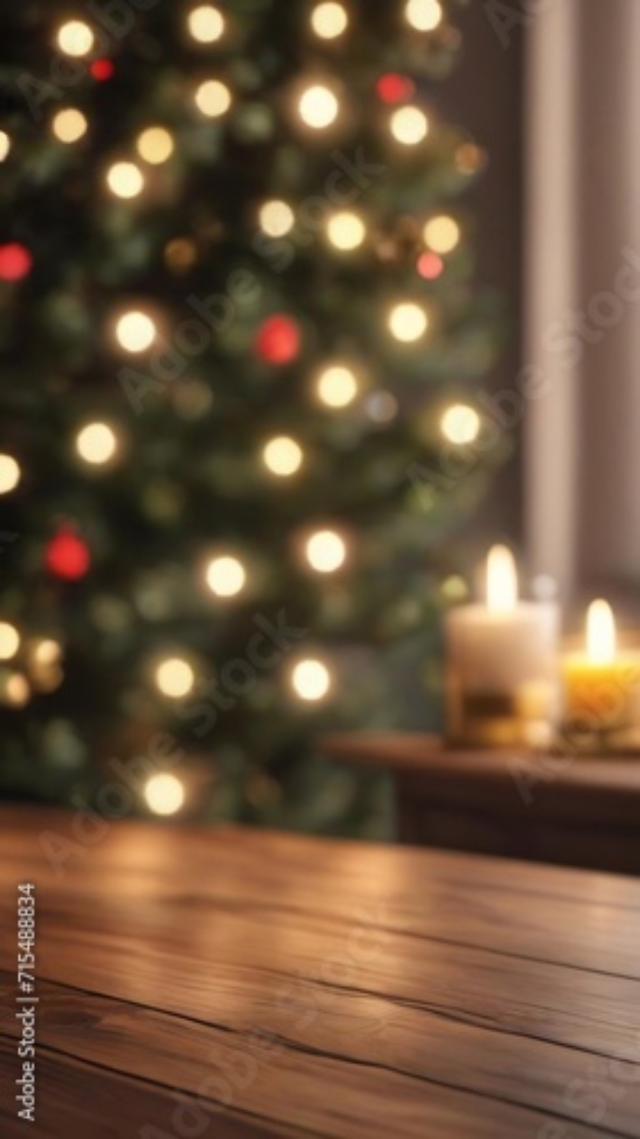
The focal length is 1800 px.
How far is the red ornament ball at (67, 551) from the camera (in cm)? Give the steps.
Edges: (68, 528), (68, 580)
Real span ≈ 6.8 cm
Apparent span = 580 - 528 = 52 px
Depth = focal length · real span / apparent span = 1800 · 6.8 / 52 = 235.4 cm
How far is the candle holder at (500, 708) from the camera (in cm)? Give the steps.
Edges: (446, 707), (556, 707)
Real span ≈ 10.5 cm
Apparent span = 556 - 446 = 110 px
Depth = focal length · real span / apparent span = 1800 · 10.5 / 110 = 171.8 cm
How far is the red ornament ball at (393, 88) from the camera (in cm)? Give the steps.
Edges: (376, 88), (414, 88)
Real span ≈ 5.4 cm
Apparent span = 414 - 376 = 38 px
Depth = focal length · real span / apparent span = 1800 · 5.4 / 38 = 255.8 cm
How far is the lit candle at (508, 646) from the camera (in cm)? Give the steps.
Edges: (498, 545), (498, 746)
Real span ≈ 19.3 cm
Apparent span = 746 - 545 = 201 px
Depth = focal length · real span / apparent span = 1800 · 19.3 / 201 = 172.8 cm
